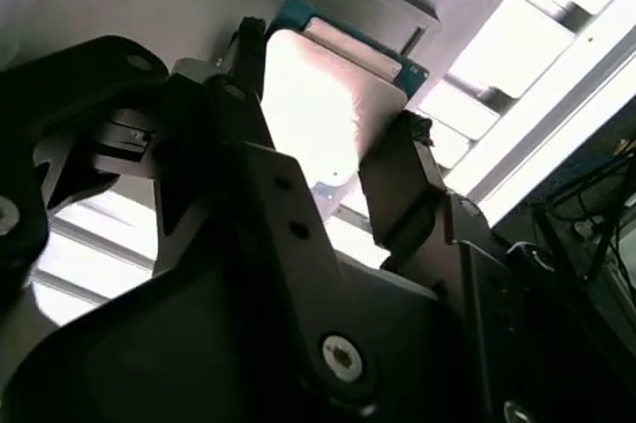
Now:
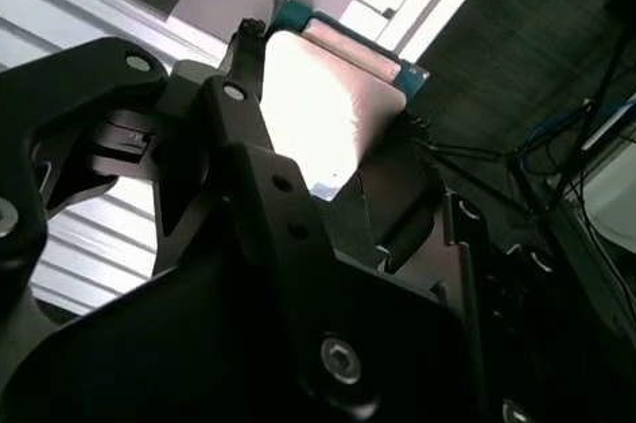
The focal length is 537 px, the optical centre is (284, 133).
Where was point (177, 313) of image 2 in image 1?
on the gripper
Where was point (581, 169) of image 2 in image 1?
[617, 219]
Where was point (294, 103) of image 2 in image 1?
moved
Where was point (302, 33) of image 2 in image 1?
moved
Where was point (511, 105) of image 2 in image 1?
hidden
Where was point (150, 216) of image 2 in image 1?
hidden
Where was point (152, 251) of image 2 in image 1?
out of view
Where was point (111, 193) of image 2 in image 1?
hidden
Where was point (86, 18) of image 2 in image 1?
out of view
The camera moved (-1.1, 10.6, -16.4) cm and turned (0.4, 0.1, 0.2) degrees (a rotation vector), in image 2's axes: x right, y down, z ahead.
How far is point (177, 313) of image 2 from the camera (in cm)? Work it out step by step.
In image 1: it moves with the camera, so can't triangulate
Depth by eye ≈ 6.7 cm
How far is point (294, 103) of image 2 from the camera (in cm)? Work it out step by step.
In image 1: it moved, so can't triangulate
Depth by eye ≈ 14.7 cm
